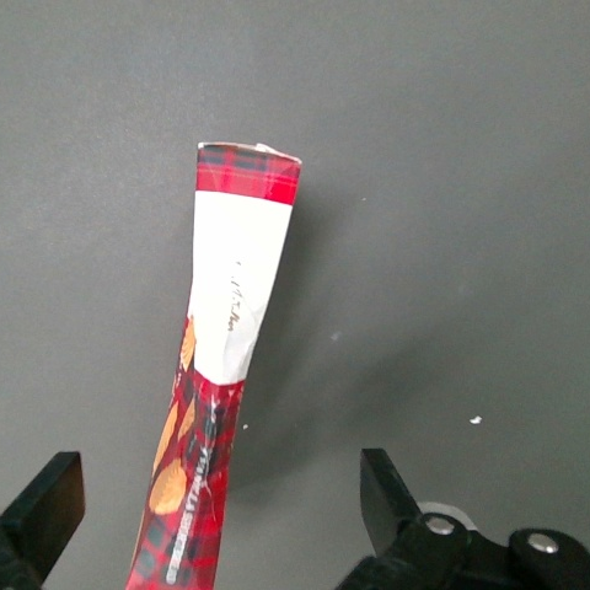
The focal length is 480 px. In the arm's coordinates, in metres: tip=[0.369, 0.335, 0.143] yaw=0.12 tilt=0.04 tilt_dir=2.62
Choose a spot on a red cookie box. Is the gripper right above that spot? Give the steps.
Red cookie box: pixel (218, 370)
Going straight down, the gripper lands at: (224, 421)
Gap right in the picture ≈ -0.001 m
Gap up in the picture ≈ 0.021 m
Picture right, in the arm's axes = (cos(yaw), sin(yaw)) = (cos(0.12), sin(0.12)) = (0.993, 0.120)
Picture up, in the arm's axes = (-sin(yaw), cos(yaw)) = (-0.120, 0.993)
Move = gap right · picture right + gap up · picture up = -0.001 · (0.993, 0.120) + 0.021 · (-0.120, 0.993) = (-0.004, 0.021) m
Target = tip + move = (0.369, 0.335) + (-0.004, 0.021) = (0.365, 0.356) m
Distance to move = √((-0.004)² + 0.021²) = 0.021 m
Lined up (within 0.02 m)? 0.021 ≥ 0.02, so no
